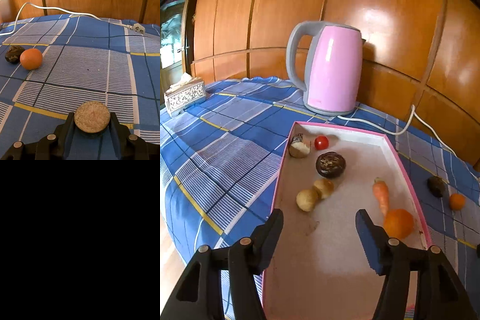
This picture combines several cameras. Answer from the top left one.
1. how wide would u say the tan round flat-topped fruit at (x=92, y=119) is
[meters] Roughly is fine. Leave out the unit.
0.03
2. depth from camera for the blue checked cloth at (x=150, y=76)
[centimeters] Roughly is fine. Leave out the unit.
18
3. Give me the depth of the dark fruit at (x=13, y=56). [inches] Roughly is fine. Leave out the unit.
7
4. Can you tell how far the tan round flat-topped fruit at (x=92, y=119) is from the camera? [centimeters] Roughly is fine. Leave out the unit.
10
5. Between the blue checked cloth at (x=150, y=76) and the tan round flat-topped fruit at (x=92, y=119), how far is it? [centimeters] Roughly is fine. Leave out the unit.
14
